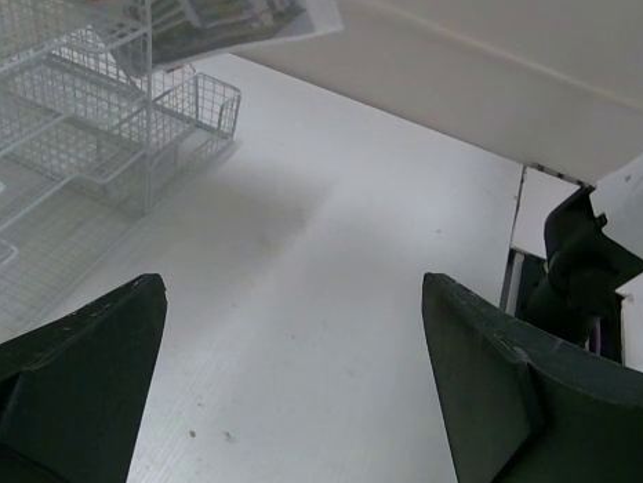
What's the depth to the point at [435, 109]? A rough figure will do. Roughly 79 centimetres
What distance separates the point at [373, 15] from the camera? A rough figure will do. Roughly 74 centimetres
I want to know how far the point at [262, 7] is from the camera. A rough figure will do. Roughly 43 centimetres
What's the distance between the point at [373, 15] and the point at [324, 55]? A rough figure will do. Roughly 10 centimetres
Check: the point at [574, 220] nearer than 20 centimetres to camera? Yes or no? No
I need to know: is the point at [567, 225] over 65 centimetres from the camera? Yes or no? No
